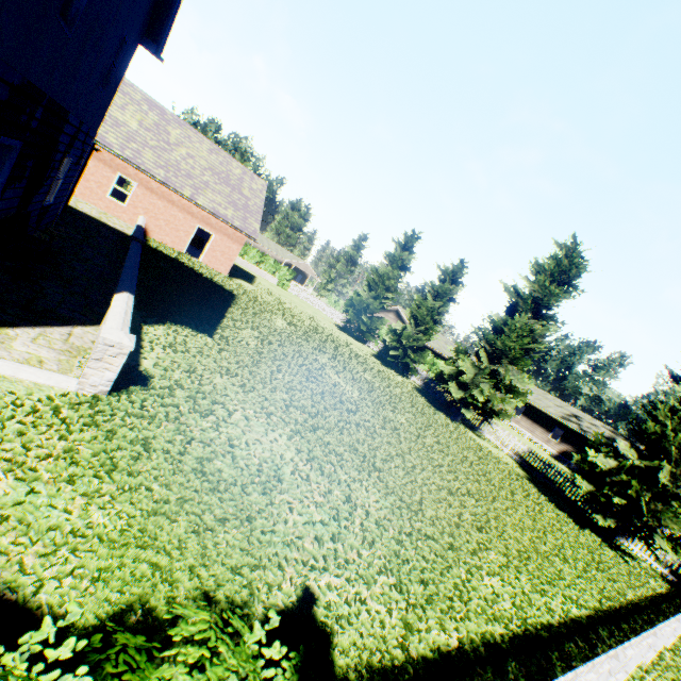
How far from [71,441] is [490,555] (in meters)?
8.50

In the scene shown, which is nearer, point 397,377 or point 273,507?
point 273,507

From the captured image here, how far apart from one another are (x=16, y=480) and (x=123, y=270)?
6747 mm

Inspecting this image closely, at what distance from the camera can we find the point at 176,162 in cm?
2212

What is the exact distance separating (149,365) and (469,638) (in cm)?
722

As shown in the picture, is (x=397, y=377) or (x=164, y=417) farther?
(x=397, y=377)

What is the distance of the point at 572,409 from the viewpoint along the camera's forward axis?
4322 centimetres

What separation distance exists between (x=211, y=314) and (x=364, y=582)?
34.9 feet

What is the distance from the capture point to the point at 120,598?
302cm

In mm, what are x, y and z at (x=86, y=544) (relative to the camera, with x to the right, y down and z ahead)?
(-2466, 1980, 3309)

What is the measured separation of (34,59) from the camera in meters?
4.96

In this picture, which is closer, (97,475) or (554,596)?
(97,475)

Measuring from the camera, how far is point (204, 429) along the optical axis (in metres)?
5.77

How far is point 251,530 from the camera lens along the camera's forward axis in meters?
4.55

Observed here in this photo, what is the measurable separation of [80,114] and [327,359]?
12857 millimetres

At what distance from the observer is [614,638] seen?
745 cm

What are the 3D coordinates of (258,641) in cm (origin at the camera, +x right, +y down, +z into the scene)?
(-82, 300, 339)

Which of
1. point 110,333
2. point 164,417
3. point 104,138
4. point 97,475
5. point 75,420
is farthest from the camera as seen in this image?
point 104,138

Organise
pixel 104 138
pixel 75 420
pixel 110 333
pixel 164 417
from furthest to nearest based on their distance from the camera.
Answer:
pixel 104 138 → pixel 164 417 → pixel 110 333 → pixel 75 420

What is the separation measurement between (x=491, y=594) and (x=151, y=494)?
6.17 metres

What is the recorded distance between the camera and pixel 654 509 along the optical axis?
543 inches

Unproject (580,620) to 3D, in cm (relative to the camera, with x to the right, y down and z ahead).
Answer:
(519, 607, 737)

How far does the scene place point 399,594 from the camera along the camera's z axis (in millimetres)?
4992
